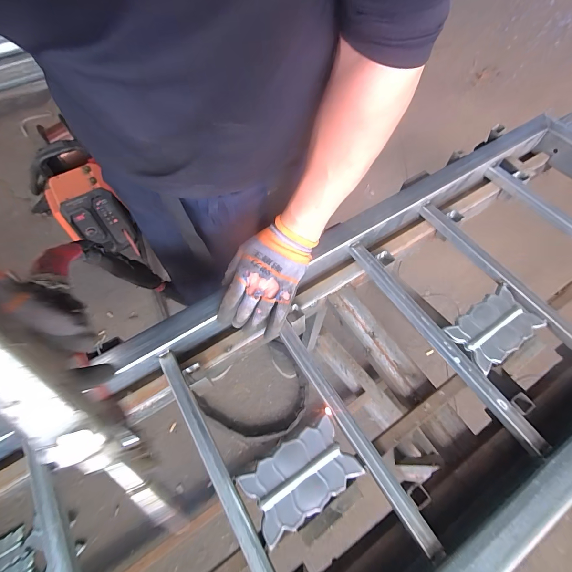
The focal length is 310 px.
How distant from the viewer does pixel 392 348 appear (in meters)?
0.491

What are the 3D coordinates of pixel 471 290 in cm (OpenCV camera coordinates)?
(84.9, 2.2, 142.0)

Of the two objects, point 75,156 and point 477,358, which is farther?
point 75,156

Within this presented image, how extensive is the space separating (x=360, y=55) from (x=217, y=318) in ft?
1.129

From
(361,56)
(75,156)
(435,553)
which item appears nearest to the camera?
(361,56)

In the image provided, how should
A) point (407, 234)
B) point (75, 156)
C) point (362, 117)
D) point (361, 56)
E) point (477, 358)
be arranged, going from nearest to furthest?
1. point (361, 56)
2. point (362, 117)
3. point (477, 358)
4. point (407, 234)
5. point (75, 156)

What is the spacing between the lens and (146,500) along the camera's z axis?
0.793 ft

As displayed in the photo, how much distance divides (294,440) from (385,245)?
35.2 centimetres

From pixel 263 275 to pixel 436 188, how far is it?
37.9 centimetres

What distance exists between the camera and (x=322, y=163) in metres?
0.339

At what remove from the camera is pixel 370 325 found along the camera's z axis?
508 mm

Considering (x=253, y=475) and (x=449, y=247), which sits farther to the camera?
(x=449, y=247)

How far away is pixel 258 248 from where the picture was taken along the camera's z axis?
44.3 centimetres

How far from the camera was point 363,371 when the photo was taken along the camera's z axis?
3.520ft

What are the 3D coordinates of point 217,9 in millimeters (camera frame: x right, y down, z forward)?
(-40, -160, 177)

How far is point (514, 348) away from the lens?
0.448 metres

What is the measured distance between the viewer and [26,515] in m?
1.056

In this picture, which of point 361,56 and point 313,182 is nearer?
point 361,56

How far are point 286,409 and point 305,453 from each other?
0.858 m

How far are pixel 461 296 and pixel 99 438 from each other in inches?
61.05

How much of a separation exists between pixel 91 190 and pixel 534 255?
2195 millimetres

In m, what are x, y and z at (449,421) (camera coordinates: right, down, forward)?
(0.232, 0.192, 0.444)

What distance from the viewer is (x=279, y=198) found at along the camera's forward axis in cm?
51.4
